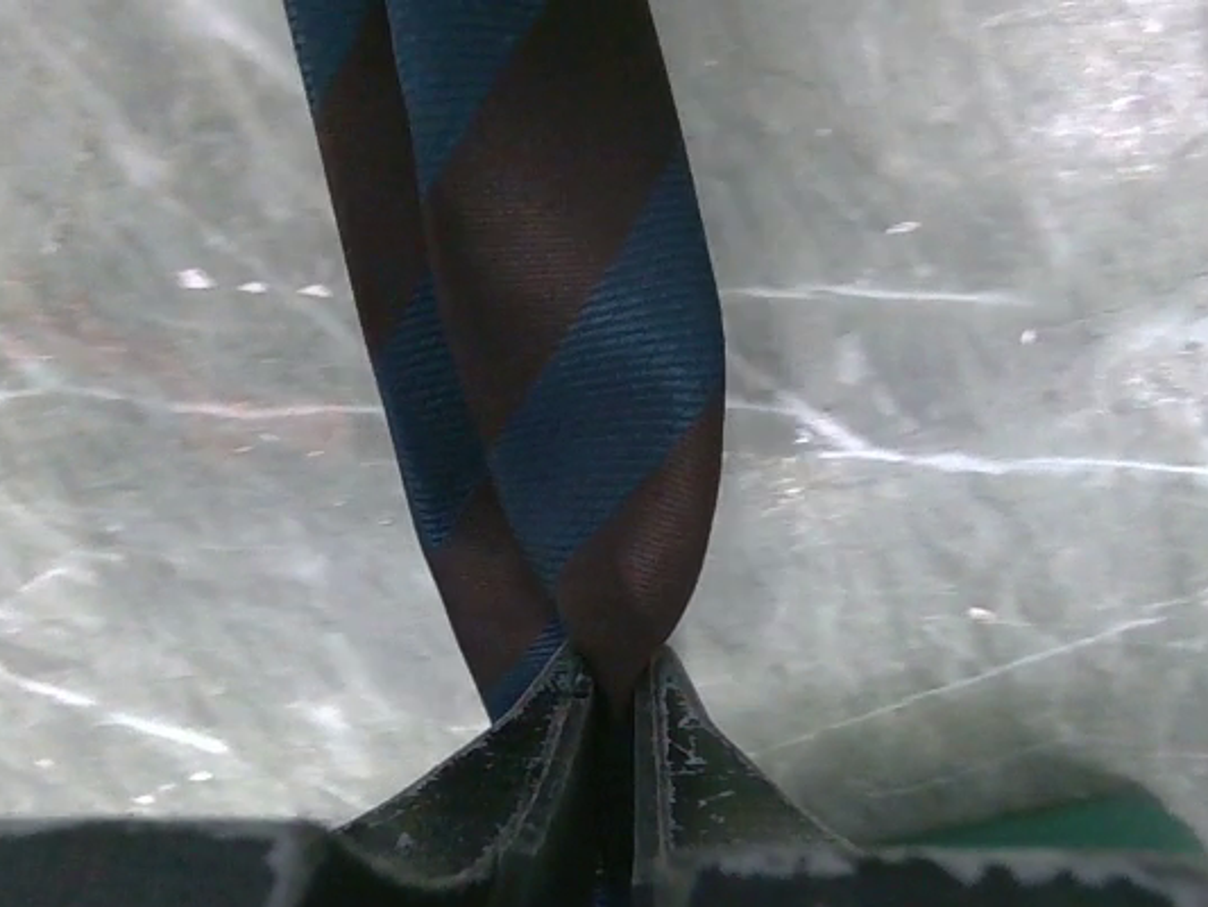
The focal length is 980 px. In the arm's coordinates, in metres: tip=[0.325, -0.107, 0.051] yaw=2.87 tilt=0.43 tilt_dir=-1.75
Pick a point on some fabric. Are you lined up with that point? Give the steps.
Fabric: pixel (497, 130)
Where the gripper would land: (645, 540)
Gap right in the picture ≈ -0.018 m
Gap up in the picture ≈ 0.074 m
Picture right, in the arm's axes = (cos(yaw), sin(yaw)) = (cos(2.87), sin(2.87)) = (-0.963, 0.268)
Picture up, in the arm's axes = (-sin(yaw), cos(yaw)) = (-0.268, -0.963)
Move = gap right · picture right + gap up · picture up = -0.018 · (-0.963, 0.268) + 0.074 · (-0.268, -0.963) = (-0.002, -0.076) m
New position = tip + move = (0.325, -0.107) + (-0.002, -0.076) = (0.323, -0.183) m
Distance to move = √((-0.002)² + (-0.076)²) = 0.076 m
Lined up (within 0.02 m)? 0.076 ≥ 0.02, so no
